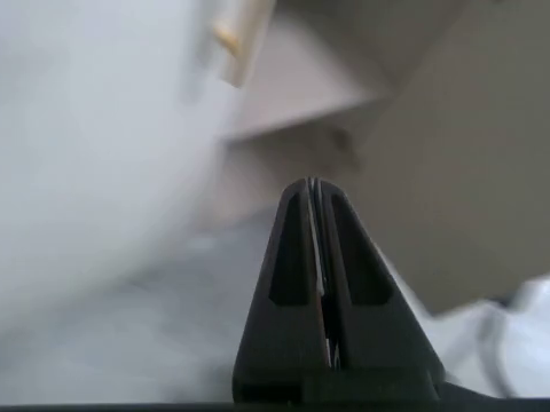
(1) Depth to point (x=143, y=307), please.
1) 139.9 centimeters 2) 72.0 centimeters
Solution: 2) 72.0 centimeters
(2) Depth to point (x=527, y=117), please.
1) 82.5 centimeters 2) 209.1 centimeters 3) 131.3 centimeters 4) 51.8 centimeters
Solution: 4) 51.8 centimeters
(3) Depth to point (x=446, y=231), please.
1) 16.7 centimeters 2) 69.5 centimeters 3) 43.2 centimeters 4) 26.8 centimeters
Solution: 2) 69.5 centimeters
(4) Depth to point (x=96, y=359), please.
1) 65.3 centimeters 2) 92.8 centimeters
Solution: 1) 65.3 centimeters
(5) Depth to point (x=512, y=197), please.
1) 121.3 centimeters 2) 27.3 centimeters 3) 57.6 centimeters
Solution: 3) 57.6 centimeters
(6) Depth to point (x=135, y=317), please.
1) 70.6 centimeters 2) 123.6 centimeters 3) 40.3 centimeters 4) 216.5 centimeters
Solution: 1) 70.6 centimeters
